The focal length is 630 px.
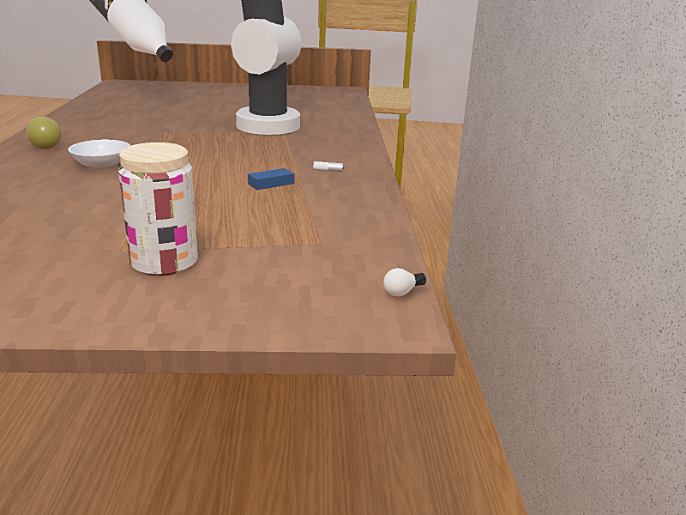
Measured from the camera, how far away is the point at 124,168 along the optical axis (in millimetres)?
682

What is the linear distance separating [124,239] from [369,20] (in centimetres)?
218.5

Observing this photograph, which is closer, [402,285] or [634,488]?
[402,285]

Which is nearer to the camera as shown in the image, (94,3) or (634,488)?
(634,488)

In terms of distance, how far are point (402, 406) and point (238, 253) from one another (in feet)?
2.926

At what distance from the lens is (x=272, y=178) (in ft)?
3.298

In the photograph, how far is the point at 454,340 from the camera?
1.829 meters

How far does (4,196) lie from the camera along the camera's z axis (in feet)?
3.073

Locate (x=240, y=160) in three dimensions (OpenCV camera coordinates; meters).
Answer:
(-0.183, -0.172, 1.132)

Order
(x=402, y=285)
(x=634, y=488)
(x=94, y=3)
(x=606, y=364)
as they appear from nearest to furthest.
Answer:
(x=402, y=285)
(x=634, y=488)
(x=606, y=364)
(x=94, y=3)

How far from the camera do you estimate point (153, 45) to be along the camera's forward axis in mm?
1307

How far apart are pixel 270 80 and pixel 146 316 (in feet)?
2.442

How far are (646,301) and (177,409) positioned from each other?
1090 mm

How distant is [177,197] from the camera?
0.694 meters

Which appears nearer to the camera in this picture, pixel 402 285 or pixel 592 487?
pixel 402 285

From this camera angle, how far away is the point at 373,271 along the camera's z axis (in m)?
0.759

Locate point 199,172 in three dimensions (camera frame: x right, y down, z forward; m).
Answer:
(-0.242, -0.144, 1.068)

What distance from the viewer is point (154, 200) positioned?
2.239ft

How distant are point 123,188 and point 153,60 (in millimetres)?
1187

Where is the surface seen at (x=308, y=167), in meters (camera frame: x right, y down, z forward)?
(-0.061, -0.157, 1.112)

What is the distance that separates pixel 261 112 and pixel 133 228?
650 millimetres

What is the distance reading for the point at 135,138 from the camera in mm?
1237

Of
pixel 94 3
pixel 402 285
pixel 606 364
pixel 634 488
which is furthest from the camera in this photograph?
pixel 94 3
